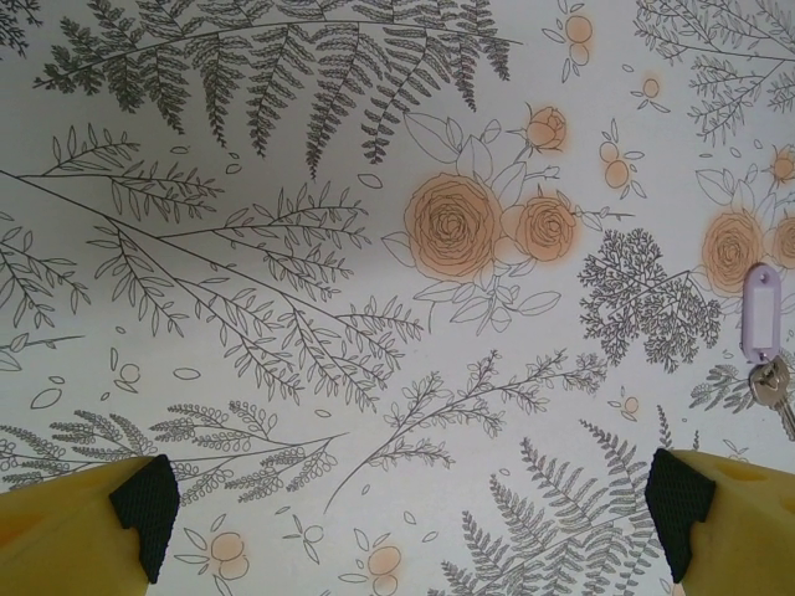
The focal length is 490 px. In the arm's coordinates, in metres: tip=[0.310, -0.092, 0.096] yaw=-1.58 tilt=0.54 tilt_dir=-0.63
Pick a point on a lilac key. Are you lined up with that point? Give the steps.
Lilac key: pixel (760, 340)
Spot straight below the gripper: (331, 392)
Gap right in the picture ≈ 0.215 m
Gap up in the picture ≈ 0.009 m
Picture right, in the arm's axes = (cos(yaw), sin(yaw)) = (cos(-1.58), sin(-1.58)) = (-0.009, -1.000)
Picture up, in the arm's axes = (-sin(yaw), cos(yaw)) = (1.000, -0.009)
Move = gap right · picture right + gap up · picture up = 0.215 · (-0.009, -1.000) + 0.009 · (1.000, -0.009) = (0.007, -0.215) m
New position = tip + move = (0.310, -0.092) + (0.007, -0.215) = (0.317, -0.307) m
Length of the move = √(0.007² + (-0.215)²) = 0.215 m
Lined up (within 0.02 m)? 0.215 ≥ 0.02, so no
